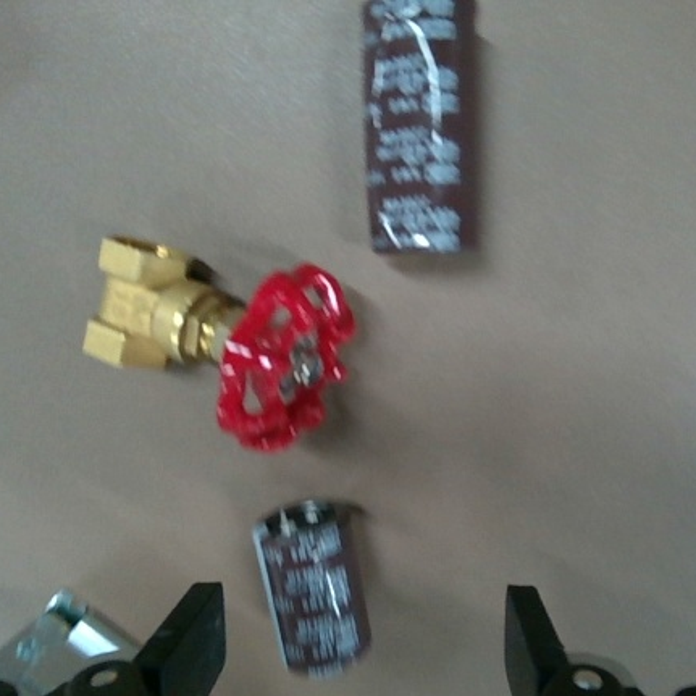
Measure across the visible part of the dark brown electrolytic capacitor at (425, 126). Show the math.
Physical size ≈ 2.6 cm
Edge pixels: (366, 127), (471, 126)
Size in pixels = √((471 - 366)² + (127 - 126)²) = 105 px
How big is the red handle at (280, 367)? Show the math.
Physical size ≈ 4.9 cm
Edge pixels: (242, 442), (329, 275)
Size in pixels = √((329 - 242)² + (442 - 275)²) = 188 px
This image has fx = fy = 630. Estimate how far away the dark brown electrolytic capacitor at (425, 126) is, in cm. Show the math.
Distance = focal length × physical size / size in pixels = 630 × 2.6 / 105 = 15.6 cm
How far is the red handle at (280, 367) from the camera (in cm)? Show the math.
Distance = focal length × physical size / size in pixels = 630 × 4.9 / 188 = 16.4 cm
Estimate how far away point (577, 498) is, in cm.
19.8
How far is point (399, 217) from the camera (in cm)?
15.8
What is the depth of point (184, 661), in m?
0.13
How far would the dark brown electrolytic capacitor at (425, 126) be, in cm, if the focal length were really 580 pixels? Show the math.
Distance = focal length × physical size / size in pixels = 580 × 2.6 / 105 = 14.4 cm
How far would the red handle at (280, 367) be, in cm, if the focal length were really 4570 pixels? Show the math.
Distance = focal length × physical size / size in pixels = 4570 × 4.9 / 188 = 119.1 cm
